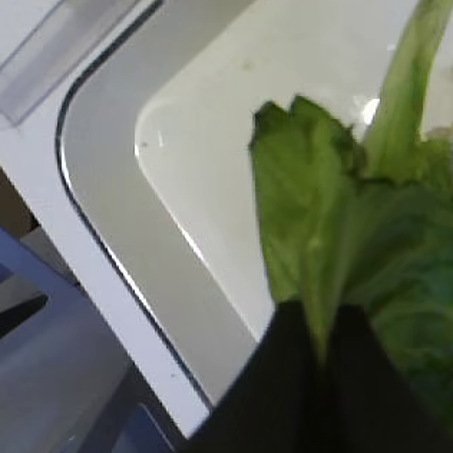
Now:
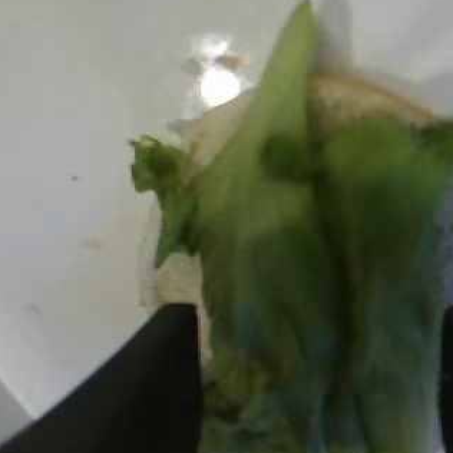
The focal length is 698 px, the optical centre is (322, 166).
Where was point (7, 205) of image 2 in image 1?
hidden
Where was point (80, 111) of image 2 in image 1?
[351, 111]
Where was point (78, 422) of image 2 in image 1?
on the gripper
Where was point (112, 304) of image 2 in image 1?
hidden
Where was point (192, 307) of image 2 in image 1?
on the gripper
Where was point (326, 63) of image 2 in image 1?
out of view
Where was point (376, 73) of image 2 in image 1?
out of view
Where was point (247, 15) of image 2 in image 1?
out of view
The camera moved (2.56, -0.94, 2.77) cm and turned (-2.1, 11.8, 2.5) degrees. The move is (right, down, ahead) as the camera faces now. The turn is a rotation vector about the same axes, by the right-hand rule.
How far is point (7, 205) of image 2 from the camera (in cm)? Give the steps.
Same point in image 1: hidden, so can't triangulate
Depth by eye ≈ 18.5 cm
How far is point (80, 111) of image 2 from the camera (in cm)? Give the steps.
Same point in image 1: (351, 111)
Lens distortion: small
Without the rotation = (351, 111) rotated by (2.1, -11.8, -2.5) degrees = (203, 86)
Disparity in x = 203 - 80 = 123 px
Pixels from centre = 203 - 322 = -119 px
Depth = (focal length × move right - pixels from centre × move ahead) / disparity = (698 × 2.56 - (-119) × 2.77) / 123 = (1786.88 - (-329.63)) / 123 = 2116.51 / 123 = 17.2 cm
